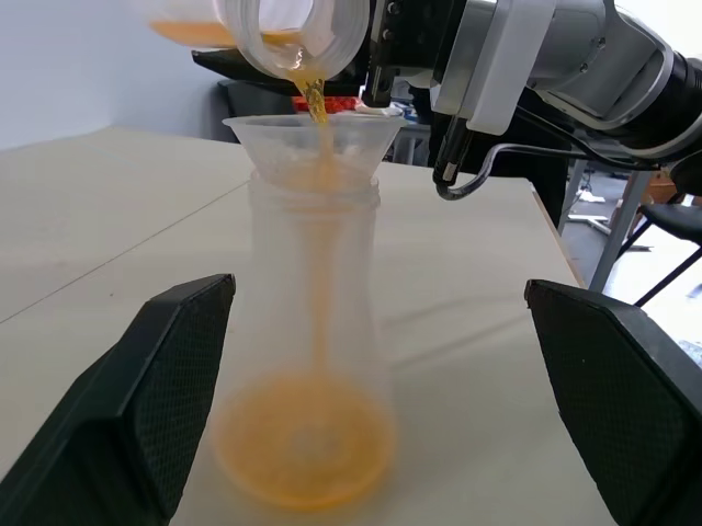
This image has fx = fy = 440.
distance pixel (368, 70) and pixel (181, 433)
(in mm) 155 mm.
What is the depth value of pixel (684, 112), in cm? 23.7 cm.
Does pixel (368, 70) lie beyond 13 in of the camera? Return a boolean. False
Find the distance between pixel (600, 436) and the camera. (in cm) 7.1 cm.
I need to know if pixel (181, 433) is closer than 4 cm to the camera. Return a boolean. False
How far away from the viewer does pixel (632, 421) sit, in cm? 6.4 cm.
